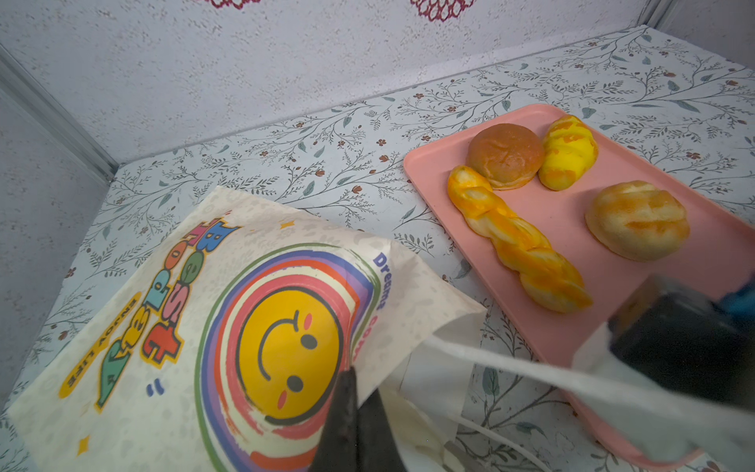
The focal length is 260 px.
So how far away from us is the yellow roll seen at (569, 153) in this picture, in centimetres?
33.2 centimetres

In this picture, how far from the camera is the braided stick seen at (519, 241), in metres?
0.281 metres

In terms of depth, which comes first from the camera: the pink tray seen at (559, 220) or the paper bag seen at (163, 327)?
the paper bag

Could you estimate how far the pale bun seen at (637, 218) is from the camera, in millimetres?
261 millimetres

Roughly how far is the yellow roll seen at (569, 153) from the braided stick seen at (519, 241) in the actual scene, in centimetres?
14.8 centimetres

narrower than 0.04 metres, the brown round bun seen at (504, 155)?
no

